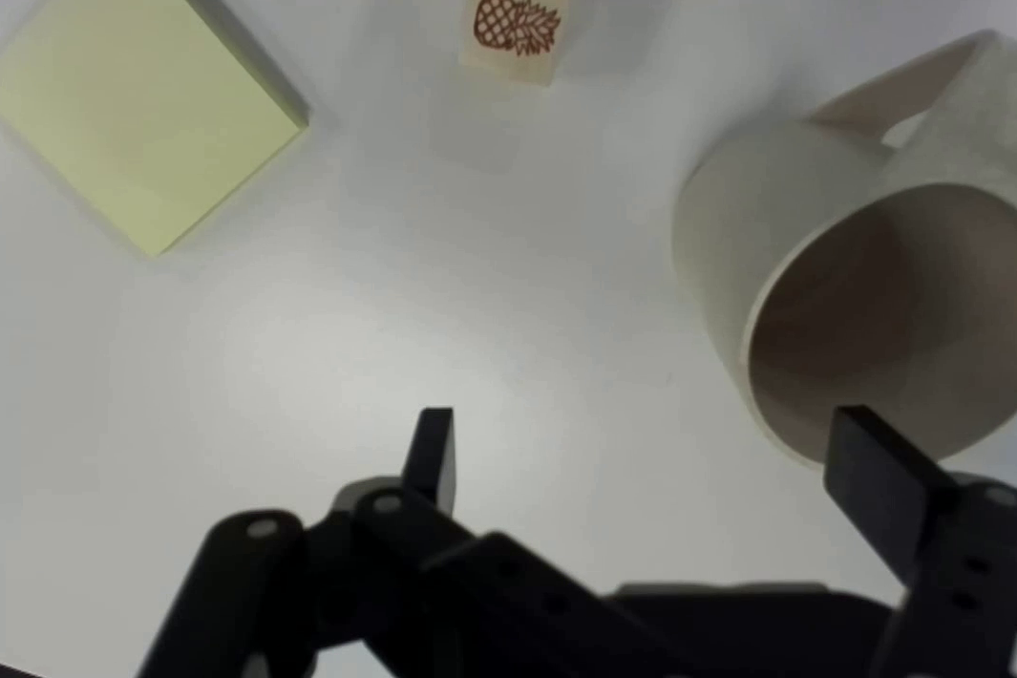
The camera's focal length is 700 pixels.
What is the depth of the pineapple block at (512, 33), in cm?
20.7
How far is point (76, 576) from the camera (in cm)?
35.5
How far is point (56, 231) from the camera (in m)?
0.27
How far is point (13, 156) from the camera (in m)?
0.26
